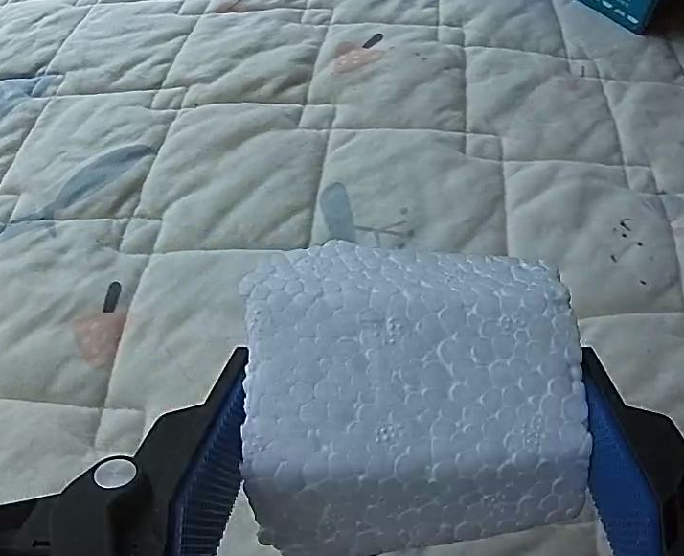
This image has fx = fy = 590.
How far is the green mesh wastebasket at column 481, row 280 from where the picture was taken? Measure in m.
can't see any green mesh wastebasket
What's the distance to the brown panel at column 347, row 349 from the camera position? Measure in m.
no brown panel in this image
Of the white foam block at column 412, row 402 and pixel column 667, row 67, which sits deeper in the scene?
pixel column 667, row 67
